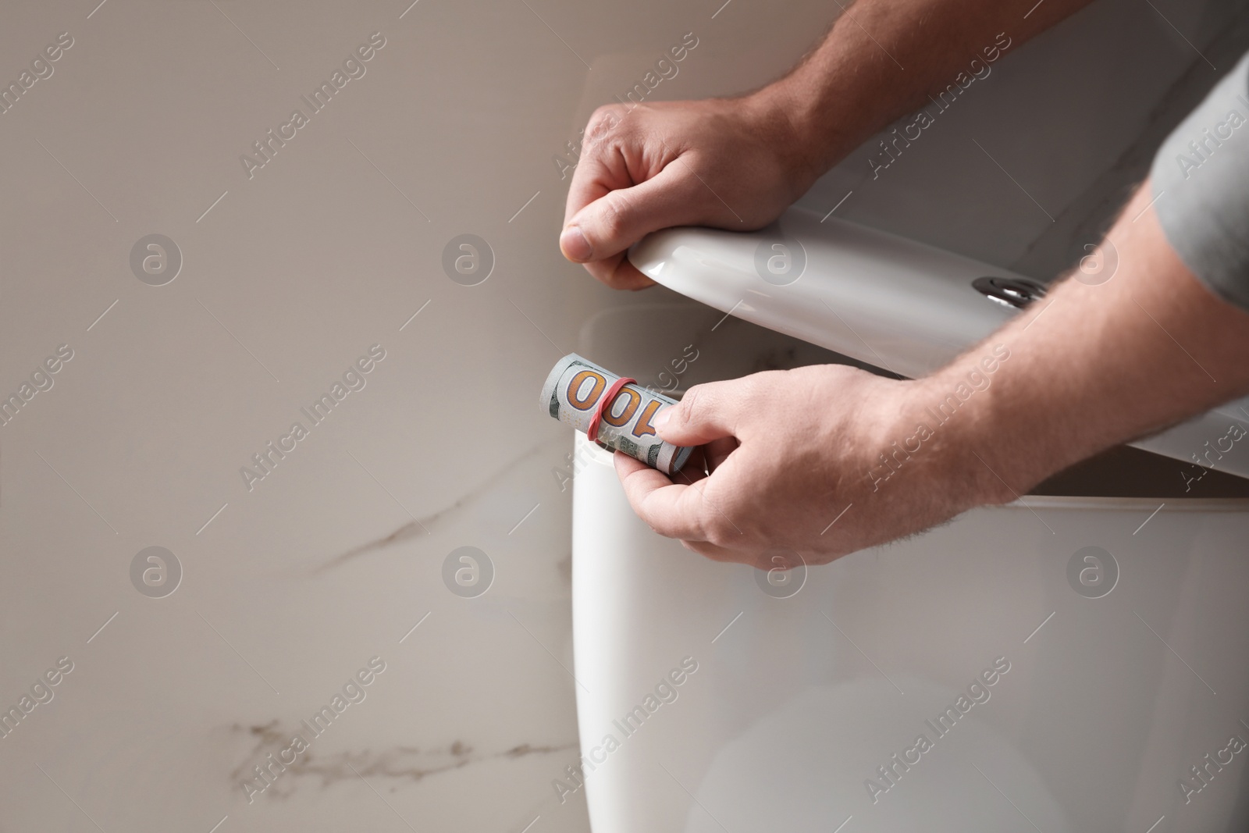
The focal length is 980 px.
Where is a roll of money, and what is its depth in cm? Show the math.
Location: (615, 414)
Opposite edges: (551, 372), (687, 458)
Apparent size = sqrt((687 - 551)^2 + (458 - 372)^2) = 161 px
True size ≈ 6.3 cm
Depth = focal length * true size / apparent size = 980 * 6.3 / 161 = 38.3 cm
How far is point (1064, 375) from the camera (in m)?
0.28
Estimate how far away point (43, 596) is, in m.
0.46
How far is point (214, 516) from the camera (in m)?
0.47
